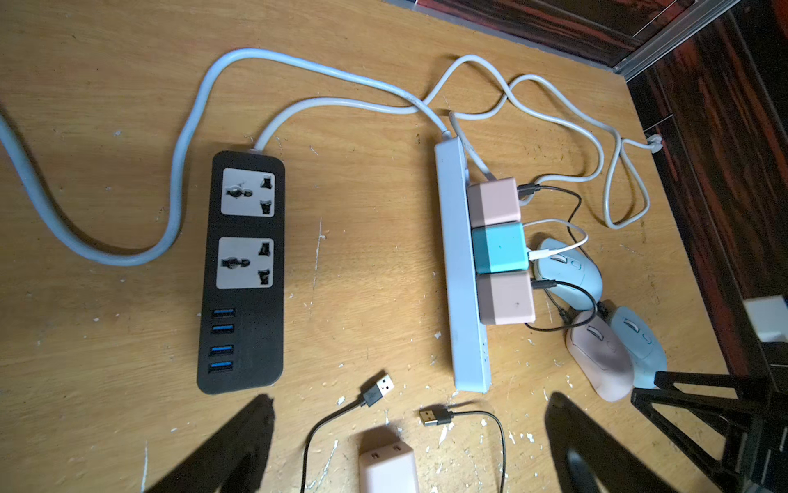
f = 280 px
The teal charger at pixel 498,247 is on the left or the right of the end effector?
Answer: Right.
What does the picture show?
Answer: Two power strips, some chargers, cables and computer mice are laid out on a wooden surface.
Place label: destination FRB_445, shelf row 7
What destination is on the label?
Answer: The destination is FRB_445.
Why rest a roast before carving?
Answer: Resting lets the juices settle so that less runs out when the meat is cut.
Could you work out how far sideways the hand must move to line up with the light-blue power strip at pixel 462,273?
Answer: Right 2.1 in.
Sideways adjustment for the black power strip at pixel 242,273?
Answer: Left 4.2 in.
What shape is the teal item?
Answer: It is box-shaped.
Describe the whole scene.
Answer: A black power strip and a light-blue one lie on a scuffed wooden surface, with pale cords curling around them. Two pink chargers and a teal one are plugged into the light-blue strip, and three computer mice sit to its right. Loose USB cables and another pink charger are near the bottom, where dark gripper fingers are partly visible.
